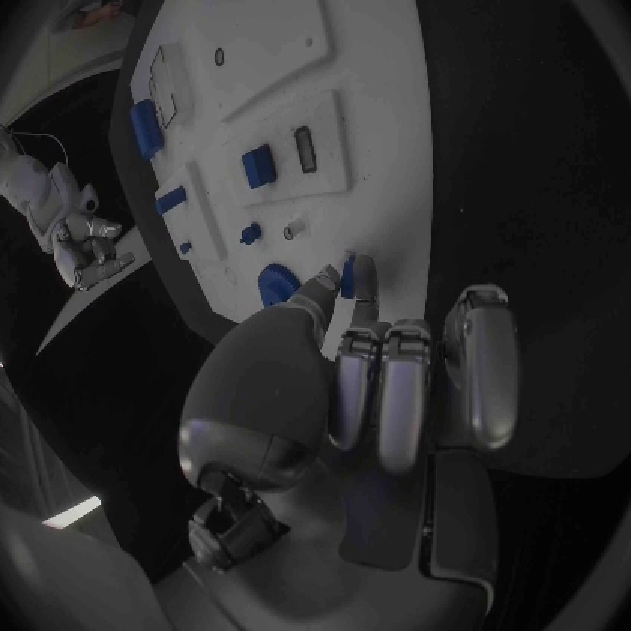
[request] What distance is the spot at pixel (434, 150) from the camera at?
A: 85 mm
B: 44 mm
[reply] A
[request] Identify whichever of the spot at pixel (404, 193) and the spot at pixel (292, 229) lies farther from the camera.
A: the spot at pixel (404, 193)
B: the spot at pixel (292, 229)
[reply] B
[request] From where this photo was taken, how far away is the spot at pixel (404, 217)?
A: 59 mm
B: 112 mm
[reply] B
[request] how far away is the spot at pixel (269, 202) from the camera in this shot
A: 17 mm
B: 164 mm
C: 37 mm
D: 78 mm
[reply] B
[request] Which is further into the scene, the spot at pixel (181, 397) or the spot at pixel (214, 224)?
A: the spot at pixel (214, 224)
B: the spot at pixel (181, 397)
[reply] B
